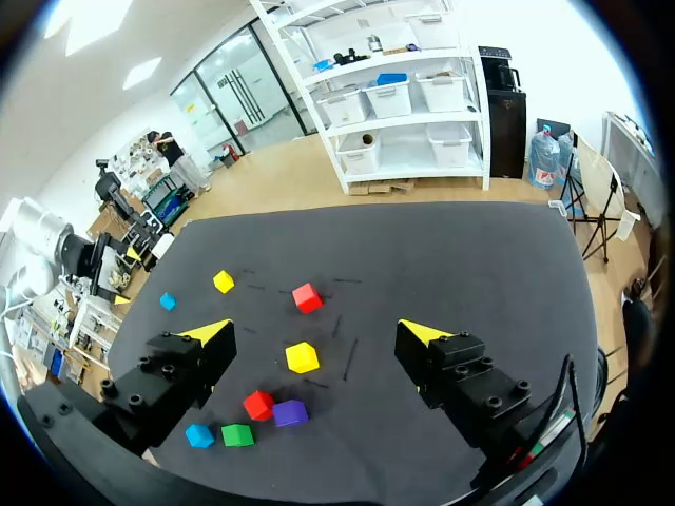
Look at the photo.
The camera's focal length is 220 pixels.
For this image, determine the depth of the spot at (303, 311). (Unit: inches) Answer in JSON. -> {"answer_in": 12.7}
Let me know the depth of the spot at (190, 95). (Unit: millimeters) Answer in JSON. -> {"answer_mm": 3218}
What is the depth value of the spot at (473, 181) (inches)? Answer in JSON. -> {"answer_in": 52.5}
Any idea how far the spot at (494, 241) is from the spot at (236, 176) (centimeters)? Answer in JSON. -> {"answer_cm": 378.9}
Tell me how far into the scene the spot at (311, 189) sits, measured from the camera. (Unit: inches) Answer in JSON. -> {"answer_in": 83.7}
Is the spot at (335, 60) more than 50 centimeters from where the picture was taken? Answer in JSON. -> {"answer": true}
